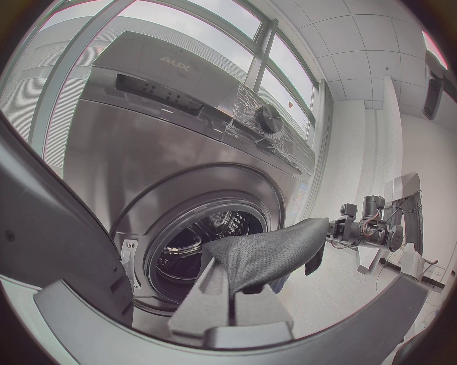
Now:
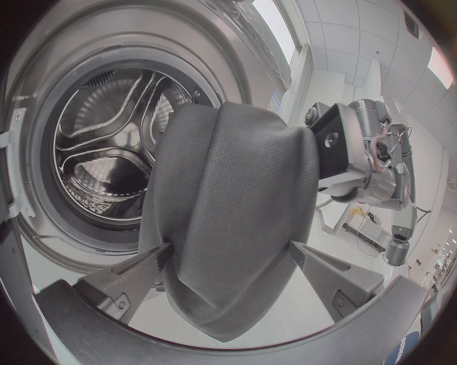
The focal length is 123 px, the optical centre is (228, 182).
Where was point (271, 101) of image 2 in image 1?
[299, 191]
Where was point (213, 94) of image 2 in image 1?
[259, 214]
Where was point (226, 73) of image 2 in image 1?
[267, 195]
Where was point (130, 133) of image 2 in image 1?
hidden
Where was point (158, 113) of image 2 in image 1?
hidden
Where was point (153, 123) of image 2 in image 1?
hidden
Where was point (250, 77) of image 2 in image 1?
[283, 188]
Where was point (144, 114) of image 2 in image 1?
hidden
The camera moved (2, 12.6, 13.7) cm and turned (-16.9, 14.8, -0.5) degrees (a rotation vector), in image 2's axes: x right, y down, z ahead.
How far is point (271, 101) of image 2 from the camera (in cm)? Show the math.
In image 1: (299, 191)
Lens distortion: too large to triangulate
Depth by eye ≈ 27.3 cm
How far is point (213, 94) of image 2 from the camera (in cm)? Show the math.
In image 1: (259, 214)
Lens distortion: too large to triangulate
Depth by eye ≈ 16.5 cm
